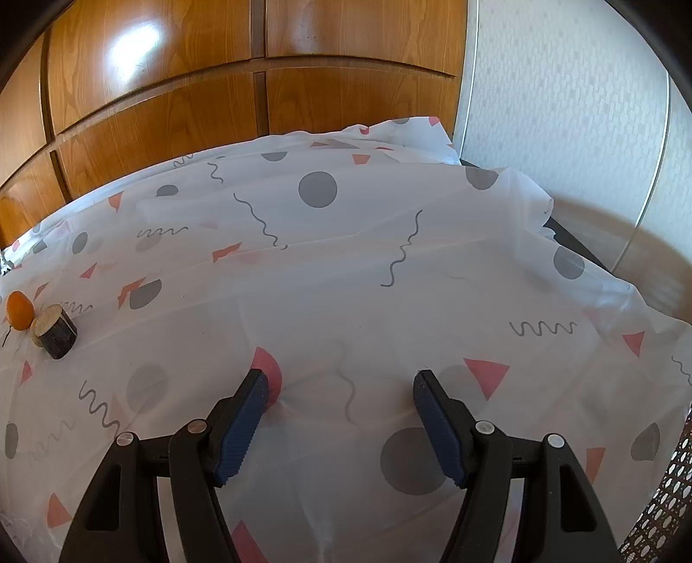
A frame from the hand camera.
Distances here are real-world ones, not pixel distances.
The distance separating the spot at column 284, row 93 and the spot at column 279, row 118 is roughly 4.3 centimeters.
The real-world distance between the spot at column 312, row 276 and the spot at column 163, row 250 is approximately 14.2 centimeters.
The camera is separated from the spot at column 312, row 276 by 16.6 centimeters.
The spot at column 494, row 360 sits 12.6 centimeters from the camera.
